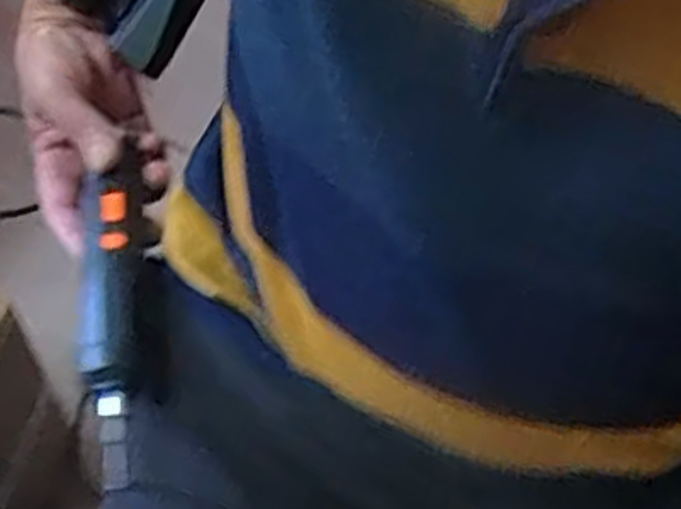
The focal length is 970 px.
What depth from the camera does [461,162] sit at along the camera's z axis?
0.307 m

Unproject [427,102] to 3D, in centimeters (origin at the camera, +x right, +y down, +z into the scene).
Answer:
(2.6, -4.6, 29.8)

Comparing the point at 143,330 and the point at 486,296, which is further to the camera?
the point at 143,330

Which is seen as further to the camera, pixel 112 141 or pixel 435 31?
pixel 112 141

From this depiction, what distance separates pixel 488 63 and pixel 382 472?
0.271 m

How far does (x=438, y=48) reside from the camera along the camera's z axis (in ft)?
0.931

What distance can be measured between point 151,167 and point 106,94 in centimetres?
6.2

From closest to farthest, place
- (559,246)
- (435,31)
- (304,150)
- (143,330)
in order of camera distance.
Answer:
(435,31) < (559,246) < (304,150) < (143,330)

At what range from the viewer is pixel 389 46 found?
291 mm

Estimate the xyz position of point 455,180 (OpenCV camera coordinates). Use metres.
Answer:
(0.037, -0.024, 0.312)

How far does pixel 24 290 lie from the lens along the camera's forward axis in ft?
2.867

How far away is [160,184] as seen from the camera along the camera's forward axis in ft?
1.890

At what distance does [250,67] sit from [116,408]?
0.201m

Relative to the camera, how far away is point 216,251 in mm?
510

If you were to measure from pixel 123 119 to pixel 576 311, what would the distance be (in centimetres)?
35.8

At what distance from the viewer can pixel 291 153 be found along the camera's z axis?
1.191 feet

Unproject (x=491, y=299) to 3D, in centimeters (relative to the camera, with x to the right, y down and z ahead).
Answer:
(5.2, 1.6, 34.4)

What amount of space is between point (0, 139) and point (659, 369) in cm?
82.4

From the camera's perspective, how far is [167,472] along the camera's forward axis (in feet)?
1.630

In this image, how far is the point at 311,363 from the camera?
41.6 centimetres

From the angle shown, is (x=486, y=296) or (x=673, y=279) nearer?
(x=673, y=279)

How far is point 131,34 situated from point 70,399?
0.435m

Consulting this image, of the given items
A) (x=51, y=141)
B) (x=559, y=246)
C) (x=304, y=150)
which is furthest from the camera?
(x=51, y=141)
